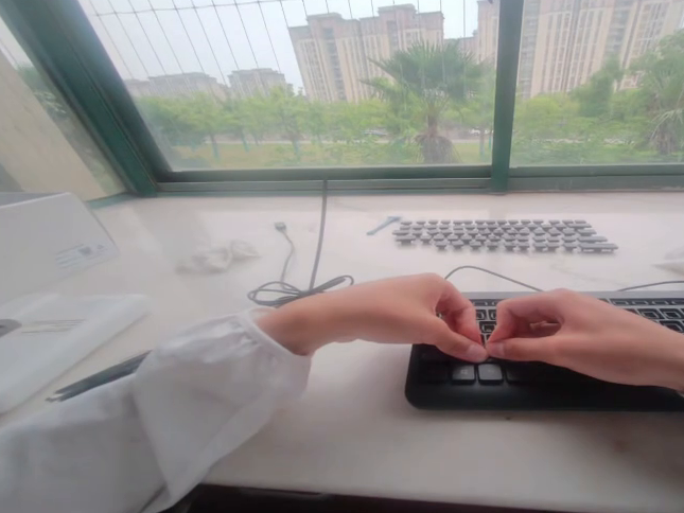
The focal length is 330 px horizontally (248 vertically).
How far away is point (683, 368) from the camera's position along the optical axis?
12.6cm

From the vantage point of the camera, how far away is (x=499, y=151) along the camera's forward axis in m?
0.649

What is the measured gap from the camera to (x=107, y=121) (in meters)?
0.974

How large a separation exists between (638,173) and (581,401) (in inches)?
30.24

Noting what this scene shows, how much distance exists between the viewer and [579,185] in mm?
644

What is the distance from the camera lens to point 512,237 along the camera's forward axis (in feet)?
1.486

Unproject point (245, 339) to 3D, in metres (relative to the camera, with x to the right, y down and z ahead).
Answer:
(-0.049, 0.059, 0.199)

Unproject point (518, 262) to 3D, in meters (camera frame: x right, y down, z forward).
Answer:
(0.225, 0.010, 0.385)

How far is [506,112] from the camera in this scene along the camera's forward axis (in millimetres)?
595

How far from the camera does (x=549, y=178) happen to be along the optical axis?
0.656 metres

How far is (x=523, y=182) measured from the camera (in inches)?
26.48

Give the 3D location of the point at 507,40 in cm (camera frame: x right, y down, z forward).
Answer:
(28.9, -51.5, 53.9)

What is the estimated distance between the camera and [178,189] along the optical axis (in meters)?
1.127
